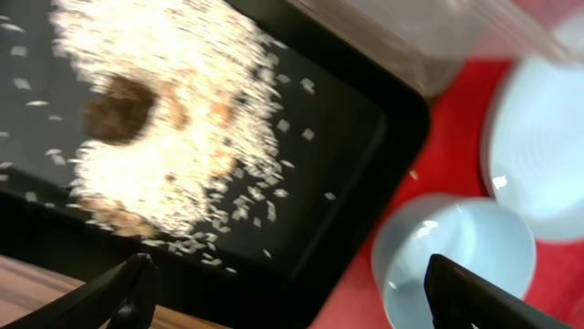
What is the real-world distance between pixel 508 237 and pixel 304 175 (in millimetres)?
163

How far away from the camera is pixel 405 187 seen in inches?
9.12

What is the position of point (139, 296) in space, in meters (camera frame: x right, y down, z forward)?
(-0.044, 0.038, 0.084)

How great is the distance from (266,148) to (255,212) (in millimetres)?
48

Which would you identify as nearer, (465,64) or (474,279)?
(474,279)

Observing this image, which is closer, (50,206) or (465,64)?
(50,206)

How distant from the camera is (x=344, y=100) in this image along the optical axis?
20.6 centimetres

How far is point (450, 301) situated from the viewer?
0.081 m

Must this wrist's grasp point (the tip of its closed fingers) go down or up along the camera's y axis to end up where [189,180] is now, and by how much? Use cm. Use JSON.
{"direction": "up", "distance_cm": 2.4}

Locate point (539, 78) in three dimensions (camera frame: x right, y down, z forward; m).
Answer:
(0.189, -0.066, 0.224)

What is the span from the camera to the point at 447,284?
3.22 inches

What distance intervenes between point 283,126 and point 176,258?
0.121 m

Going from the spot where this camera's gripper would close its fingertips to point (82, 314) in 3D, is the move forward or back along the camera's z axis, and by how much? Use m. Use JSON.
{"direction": "back", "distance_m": 0.032}

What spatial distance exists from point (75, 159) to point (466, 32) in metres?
0.269

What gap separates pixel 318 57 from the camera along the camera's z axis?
18.9 cm

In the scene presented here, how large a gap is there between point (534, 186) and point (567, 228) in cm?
5.9

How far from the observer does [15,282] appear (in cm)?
19.8

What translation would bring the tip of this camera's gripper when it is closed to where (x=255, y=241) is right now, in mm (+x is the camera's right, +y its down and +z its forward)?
(-27, 23, 126)

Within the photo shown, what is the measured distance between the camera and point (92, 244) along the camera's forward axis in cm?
18.8

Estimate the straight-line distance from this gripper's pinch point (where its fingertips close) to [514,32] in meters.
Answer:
0.122

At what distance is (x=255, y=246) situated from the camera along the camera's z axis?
0.728 ft

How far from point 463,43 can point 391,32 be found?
0.168 ft

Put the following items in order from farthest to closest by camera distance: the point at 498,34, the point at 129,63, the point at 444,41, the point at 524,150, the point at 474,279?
the point at 524,150, the point at 444,41, the point at 129,63, the point at 498,34, the point at 474,279

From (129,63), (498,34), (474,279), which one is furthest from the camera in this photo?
(129,63)

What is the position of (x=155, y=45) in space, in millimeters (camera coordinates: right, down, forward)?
(-82, -71, 175)

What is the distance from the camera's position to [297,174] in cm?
21.3

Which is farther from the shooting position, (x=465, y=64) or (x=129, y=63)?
(x=465, y=64)
